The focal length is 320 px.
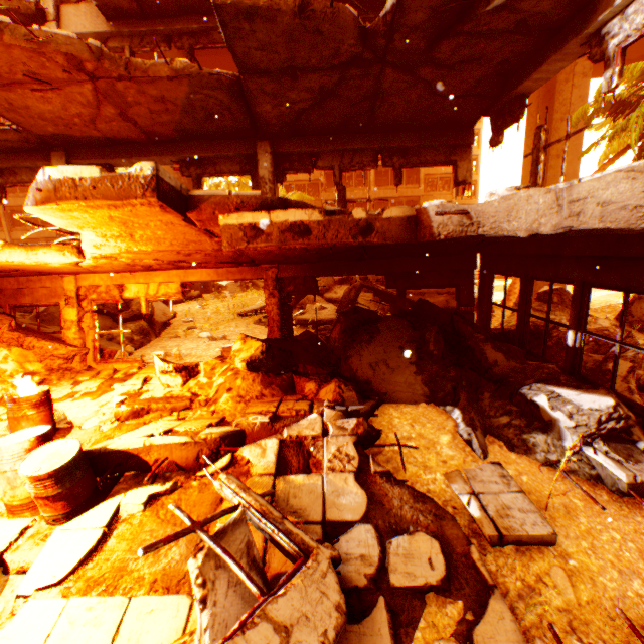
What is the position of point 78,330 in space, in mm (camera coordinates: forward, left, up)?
(8000, 6037, -213)

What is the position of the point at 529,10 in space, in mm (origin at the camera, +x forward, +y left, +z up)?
(4352, -2808, 4209)

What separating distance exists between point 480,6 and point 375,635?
7200mm

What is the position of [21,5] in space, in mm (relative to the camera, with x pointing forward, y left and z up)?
(7352, 6858, 7225)

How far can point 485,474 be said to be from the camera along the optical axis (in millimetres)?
3902

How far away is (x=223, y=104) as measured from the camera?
642 centimetres

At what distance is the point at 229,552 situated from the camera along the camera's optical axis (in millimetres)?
2367

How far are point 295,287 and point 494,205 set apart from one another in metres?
5.90

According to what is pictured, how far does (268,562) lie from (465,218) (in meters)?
3.60

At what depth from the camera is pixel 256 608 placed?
6.58 ft

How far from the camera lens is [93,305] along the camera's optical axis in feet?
27.0

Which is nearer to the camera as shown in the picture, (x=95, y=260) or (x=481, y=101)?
(x=95, y=260)

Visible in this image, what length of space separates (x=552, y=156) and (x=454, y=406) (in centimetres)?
2214

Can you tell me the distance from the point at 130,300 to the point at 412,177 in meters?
32.1

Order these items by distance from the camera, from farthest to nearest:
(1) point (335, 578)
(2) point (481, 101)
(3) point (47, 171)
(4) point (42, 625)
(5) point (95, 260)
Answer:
(2) point (481, 101)
(5) point (95, 260)
(3) point (47, 171)
(4) point (42, 625)
(1) point (335, 578)

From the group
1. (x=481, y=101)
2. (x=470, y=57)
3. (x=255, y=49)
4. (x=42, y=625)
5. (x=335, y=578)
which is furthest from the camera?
(x=481, y=101)

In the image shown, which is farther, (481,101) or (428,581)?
(481,101)

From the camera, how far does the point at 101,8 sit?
732cm

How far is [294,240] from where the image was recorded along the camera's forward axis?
338 cm

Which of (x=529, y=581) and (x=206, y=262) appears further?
(x=206, y=262)

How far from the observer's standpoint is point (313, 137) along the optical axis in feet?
25.4

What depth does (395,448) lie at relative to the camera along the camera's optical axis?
175 inches

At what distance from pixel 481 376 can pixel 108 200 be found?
583cm
